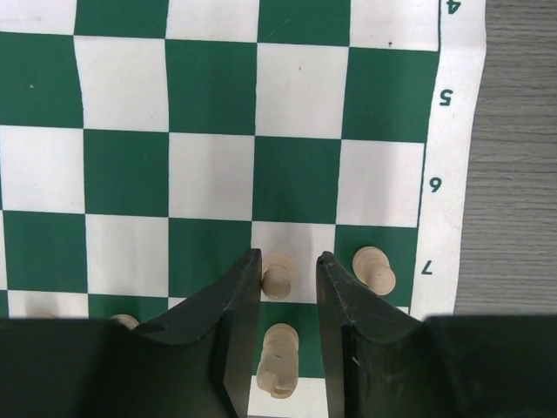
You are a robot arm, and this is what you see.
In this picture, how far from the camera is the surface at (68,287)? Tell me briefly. 17.4 cm.
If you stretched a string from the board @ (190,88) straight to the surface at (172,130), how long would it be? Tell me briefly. About 1.9 cm.
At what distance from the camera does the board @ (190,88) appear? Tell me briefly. 15.9 cm.
